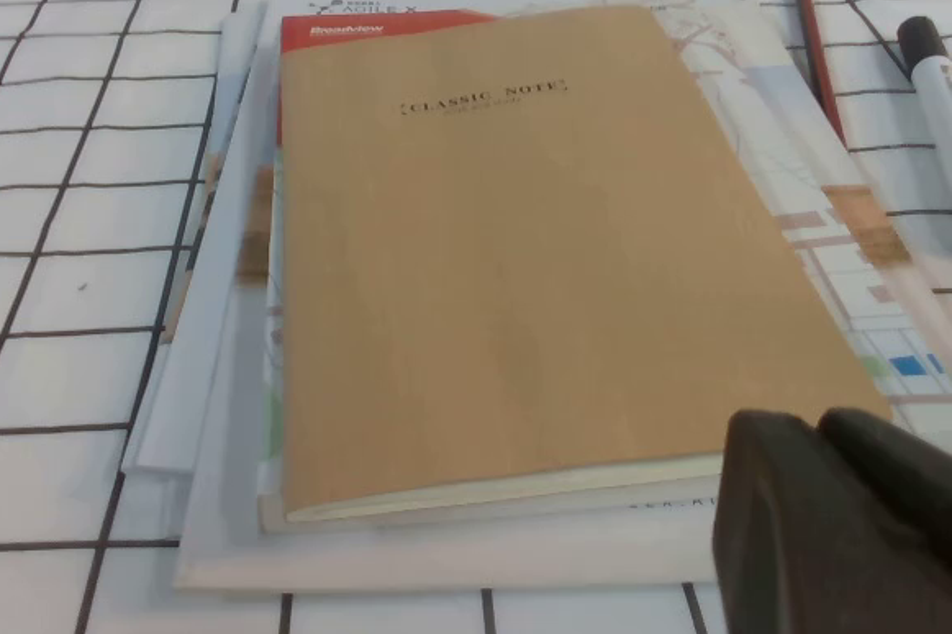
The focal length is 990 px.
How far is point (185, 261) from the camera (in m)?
0.340
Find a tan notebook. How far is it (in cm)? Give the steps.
Location: (544, 246)
Opposite edges: (283, 266), (793, 247)
Size in pixels = sqrt((793 - 283)**2 + (266 - 247)**2) = 510 px
Physical size ~ 14.2 cm
Depth = focal length * physical size / size in pixels = 990 * 14.2 / 510 = 27.6 cm
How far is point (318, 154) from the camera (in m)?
0.324
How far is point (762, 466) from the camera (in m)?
0.100
